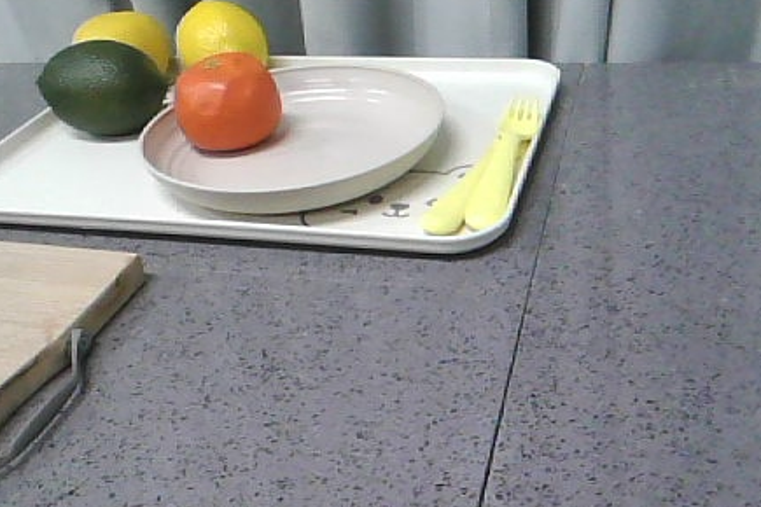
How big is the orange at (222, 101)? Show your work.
Real span ≈ 6.8 cm
Edges: (175, 101), (280, 101)
Span in the image = 280 − 175 = 105 px
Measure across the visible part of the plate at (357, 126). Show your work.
Real span ≈ 19.5 cm
Edges: (147, 164), (443, 115)
Span in the image = √((443 − 147)² + (164 − 115)²) = 300 px
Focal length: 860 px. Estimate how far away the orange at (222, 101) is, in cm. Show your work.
Depth = focal length × real span ÷ span in the image = 860 × 6.8 ÷ 105 = 55.7 cm
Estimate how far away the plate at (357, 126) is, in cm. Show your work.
Depth = focal length × real span ÷ span in the image = 860 × 19.5 ÷ 300 = 55.9 cm
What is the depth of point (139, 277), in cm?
47.4
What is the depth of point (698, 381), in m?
0.378
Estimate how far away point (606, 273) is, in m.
0.450
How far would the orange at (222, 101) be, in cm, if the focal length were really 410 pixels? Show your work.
Depth = focal length × real span ÷ span in the image = 410 × 6.8 ÷ 105 = 26.6 cm
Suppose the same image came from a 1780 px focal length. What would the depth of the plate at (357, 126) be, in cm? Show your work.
Depth = focal length × real span ÷ span in the image = 1780 × 19.5 ÷ 300 = 115.7 cm
